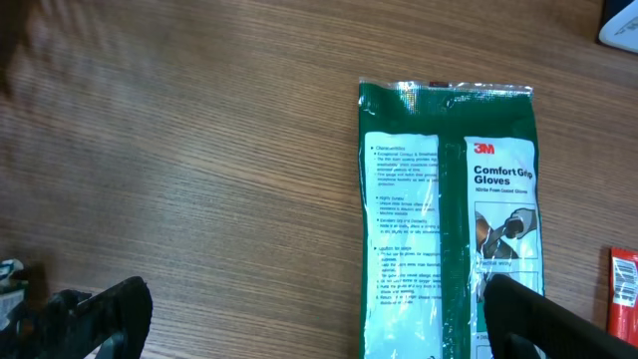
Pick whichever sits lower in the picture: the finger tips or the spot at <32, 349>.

the spot at <32, 349>

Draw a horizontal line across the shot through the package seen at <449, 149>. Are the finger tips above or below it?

below

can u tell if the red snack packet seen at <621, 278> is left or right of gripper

right

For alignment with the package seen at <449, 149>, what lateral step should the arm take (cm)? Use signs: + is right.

9.3

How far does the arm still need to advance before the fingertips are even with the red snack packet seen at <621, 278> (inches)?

4.3

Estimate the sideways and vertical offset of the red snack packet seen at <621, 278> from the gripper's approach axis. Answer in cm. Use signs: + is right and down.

(22.1, 9.5)

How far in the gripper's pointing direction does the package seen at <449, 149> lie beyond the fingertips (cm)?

14.7

